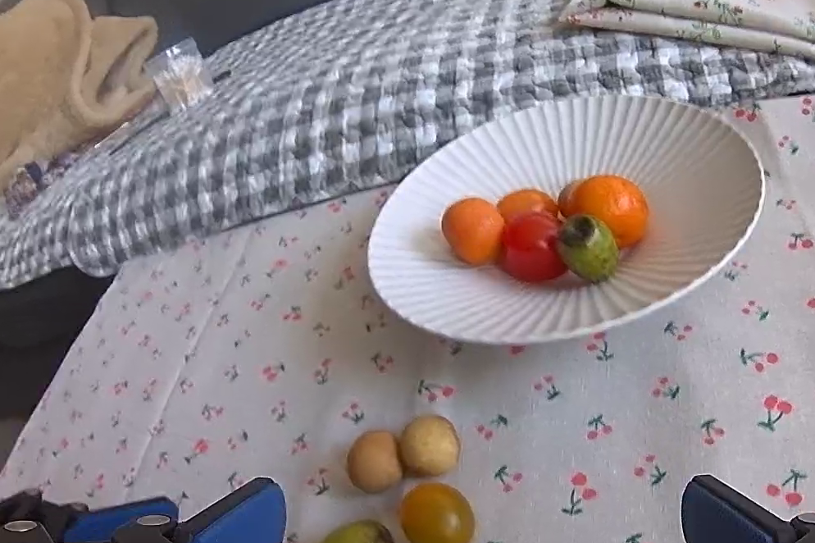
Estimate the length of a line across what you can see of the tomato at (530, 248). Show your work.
True span: about 3.6 cm
Endpoints: (526, 214), (535, 281)
Span in the image = sqrt((535 - 526)^2 + (281 - 214)^2) = 68 px
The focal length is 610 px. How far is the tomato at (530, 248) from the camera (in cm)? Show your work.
Depth = focal length * true span / span in the image = 610 * 3.6 / 68 = 32.3 cm
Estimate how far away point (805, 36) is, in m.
0.36
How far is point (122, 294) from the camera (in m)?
0.51
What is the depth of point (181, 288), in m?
0.48
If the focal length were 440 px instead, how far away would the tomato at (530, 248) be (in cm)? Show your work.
Depth = focal length * true span / span in the image = 440 * 3.6 / 68 = 23.3 cm
